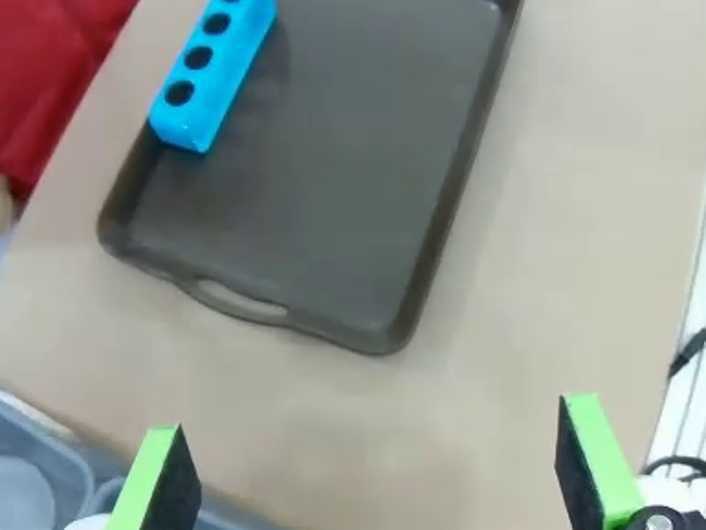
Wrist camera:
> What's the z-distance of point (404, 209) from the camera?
56.5 cm.
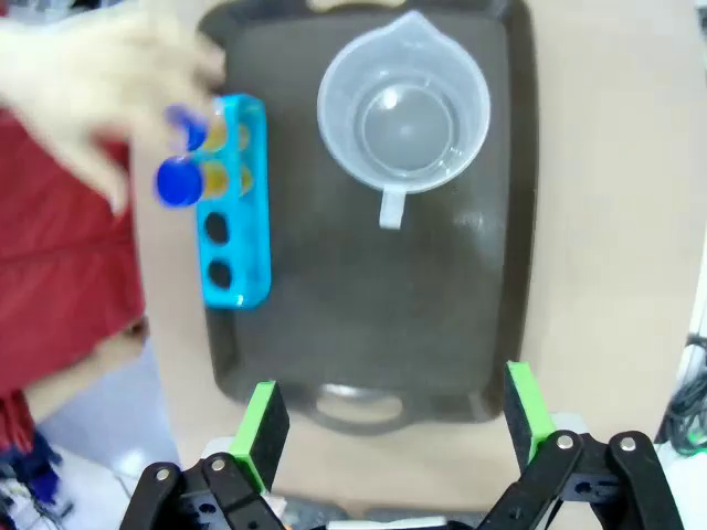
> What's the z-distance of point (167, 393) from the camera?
42.7 cm.
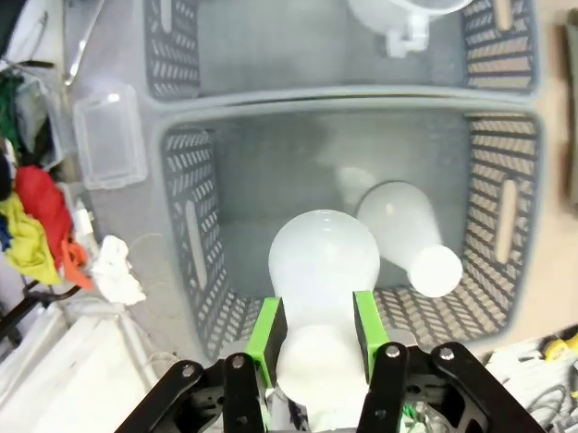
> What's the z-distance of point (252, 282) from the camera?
38.7 cm.
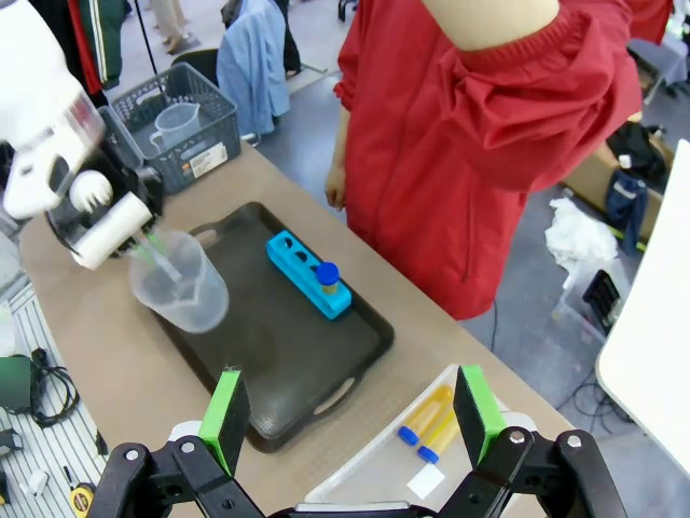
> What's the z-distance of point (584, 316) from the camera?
148.4 cm.
